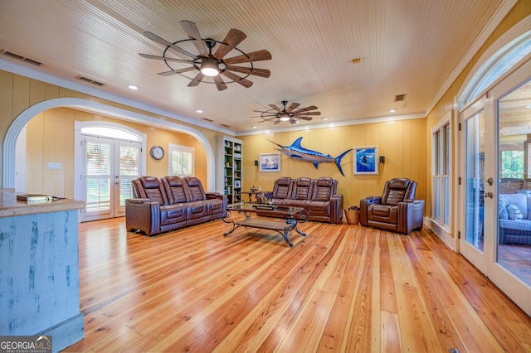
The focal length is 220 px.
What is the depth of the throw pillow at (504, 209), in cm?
219.9
